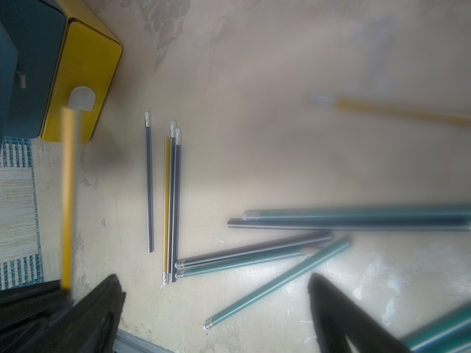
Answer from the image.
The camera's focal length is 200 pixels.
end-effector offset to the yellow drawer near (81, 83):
Left: 8.1 inches, up: 2.7 inches, forward: 10.5 inches.
